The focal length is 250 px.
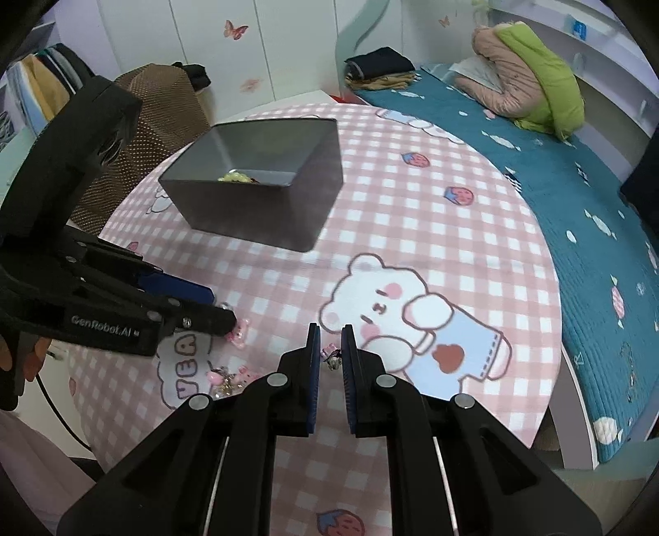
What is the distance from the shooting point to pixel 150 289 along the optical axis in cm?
14.0

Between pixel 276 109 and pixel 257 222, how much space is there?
11.80 inches

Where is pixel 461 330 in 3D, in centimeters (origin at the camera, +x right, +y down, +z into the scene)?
(8.9, 4.1, 15.0)

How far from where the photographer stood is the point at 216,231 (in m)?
0.222

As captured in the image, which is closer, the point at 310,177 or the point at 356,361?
the point at 356,361

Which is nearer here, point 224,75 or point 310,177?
point 310,177

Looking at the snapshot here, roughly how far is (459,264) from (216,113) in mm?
1450

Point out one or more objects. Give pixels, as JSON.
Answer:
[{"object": "tiny dark-and-pink trinket", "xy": [333, 357]}]

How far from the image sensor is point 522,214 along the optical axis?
0.192 m

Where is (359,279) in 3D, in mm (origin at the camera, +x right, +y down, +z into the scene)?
(23, 8, 181)

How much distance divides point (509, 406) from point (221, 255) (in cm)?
25.3

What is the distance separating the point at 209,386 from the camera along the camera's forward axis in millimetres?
151

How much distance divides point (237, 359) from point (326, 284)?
8.3cm

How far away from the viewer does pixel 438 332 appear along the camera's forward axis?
0.152 m

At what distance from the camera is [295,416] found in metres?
0.067

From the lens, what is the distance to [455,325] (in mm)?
152

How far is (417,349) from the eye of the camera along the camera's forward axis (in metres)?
0.149

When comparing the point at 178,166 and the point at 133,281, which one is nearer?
the point at 133,281
